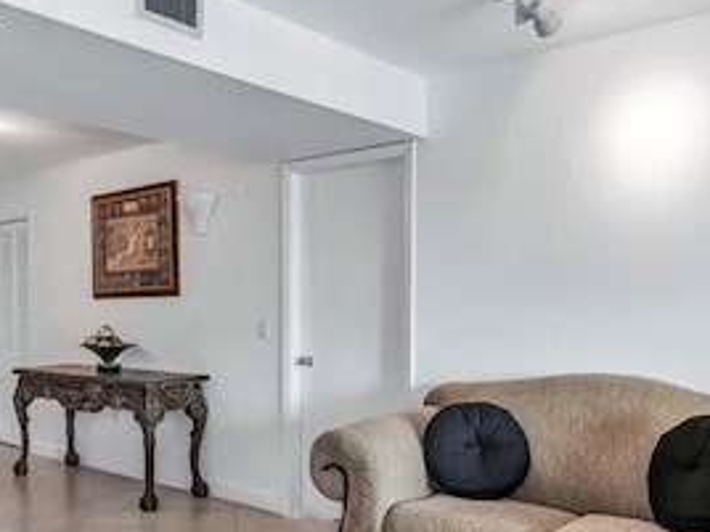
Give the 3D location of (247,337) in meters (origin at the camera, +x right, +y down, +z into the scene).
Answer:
(-0.67, 0.44, 4.48)

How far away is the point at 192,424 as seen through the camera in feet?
15.2

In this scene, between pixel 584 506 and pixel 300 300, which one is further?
pixel 300 300

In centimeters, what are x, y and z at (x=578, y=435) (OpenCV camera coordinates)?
(86, 68, 306)

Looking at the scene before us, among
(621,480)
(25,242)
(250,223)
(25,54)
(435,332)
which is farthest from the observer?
(25,242)

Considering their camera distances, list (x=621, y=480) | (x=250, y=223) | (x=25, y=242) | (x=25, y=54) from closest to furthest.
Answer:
(x=25, y=54) < (x=621, y=480) < (x=250, y=223) < (x=25, y=242)

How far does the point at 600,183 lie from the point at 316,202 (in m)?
1.58

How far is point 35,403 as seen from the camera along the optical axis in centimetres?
564

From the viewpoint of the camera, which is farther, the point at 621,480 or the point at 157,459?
the point at 157,459

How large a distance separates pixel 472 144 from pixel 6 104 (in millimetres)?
2107

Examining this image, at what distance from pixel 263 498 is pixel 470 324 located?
5.51ft

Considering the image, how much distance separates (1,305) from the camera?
6.12 meters

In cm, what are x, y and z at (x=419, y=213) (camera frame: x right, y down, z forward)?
(30, -25, 385)

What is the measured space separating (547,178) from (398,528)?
5.56ft

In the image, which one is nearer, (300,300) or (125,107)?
(125,107)

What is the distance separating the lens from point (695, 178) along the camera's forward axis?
10.4 feet

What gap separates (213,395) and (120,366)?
81 centimetres

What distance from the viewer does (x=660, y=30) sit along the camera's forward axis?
3249 millimetres

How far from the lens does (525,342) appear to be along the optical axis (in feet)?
11.5

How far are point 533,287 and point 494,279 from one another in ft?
0.63

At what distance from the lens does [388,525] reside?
8.99ft

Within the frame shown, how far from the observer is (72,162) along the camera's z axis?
5507mm

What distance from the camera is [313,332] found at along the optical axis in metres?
4.29
